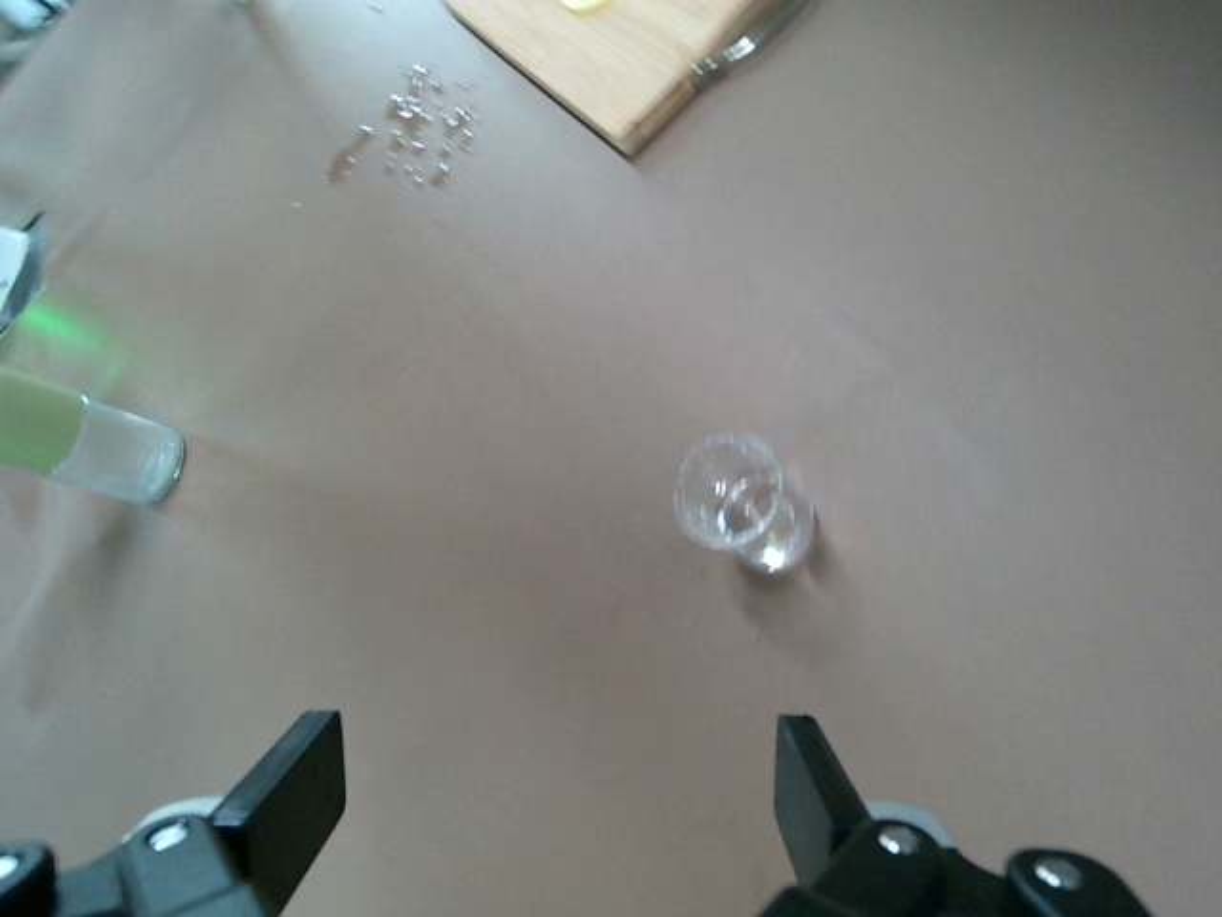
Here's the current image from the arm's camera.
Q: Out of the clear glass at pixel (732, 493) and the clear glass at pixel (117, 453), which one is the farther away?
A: The clear glass at pixel (117, 453)
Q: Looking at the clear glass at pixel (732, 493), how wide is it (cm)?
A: 5.4 centimeters
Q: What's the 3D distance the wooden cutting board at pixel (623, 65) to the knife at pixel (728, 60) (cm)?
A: 7.4 centimeters
